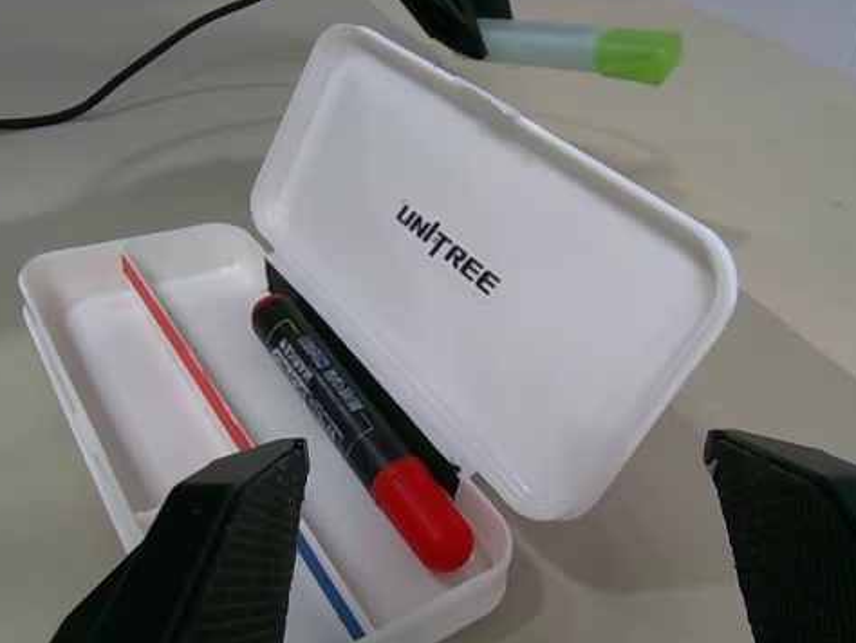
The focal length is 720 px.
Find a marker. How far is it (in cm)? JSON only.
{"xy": [416, 504], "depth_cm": 17.2}
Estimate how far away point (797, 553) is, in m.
0.078
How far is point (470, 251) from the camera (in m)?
0.191
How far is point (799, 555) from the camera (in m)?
0.078
